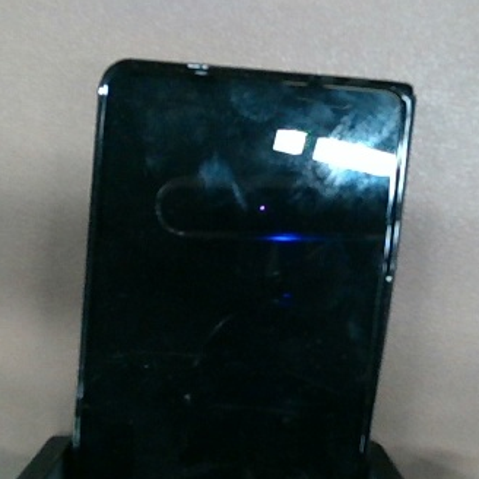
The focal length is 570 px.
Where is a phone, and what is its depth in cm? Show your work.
Location: (250, 186)
Edges: (83, 329), (382, 349)
Span in pixels = √((382 - 83)² + (349 - 329)²) = 300 px
True span ≈ 6.9 cm
Distance = focal length · true span / span in pixels = 570 · 6.9 / 300 = 13.1 cm
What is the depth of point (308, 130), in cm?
12.3
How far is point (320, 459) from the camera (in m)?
0.13
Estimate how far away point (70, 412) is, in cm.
15.1
